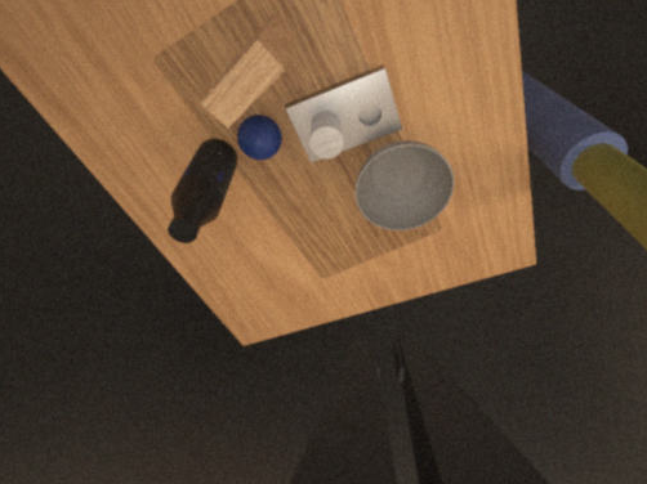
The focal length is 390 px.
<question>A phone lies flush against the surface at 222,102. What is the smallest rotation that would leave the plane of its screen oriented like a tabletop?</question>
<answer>0 deg.</answer>
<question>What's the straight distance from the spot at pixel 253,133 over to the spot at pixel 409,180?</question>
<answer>9 inches.</answer>
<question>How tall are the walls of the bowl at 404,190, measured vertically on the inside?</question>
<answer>2 inches.</answer>
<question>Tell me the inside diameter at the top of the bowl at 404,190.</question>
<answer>5 inches.</answer>
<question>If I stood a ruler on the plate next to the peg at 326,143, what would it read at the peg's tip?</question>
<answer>2 inches.</answer>
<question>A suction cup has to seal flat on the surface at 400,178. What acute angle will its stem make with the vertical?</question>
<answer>0 deg.</answer>
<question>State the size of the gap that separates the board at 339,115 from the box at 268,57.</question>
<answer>2 inches.</answer>
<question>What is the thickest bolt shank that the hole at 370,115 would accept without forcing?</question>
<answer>1 inch.</answer>
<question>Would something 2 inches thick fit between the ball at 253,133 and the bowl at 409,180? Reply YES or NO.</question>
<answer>YES.</answer>
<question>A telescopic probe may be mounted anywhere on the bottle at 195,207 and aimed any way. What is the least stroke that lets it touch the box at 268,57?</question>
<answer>3 inches.</answer>
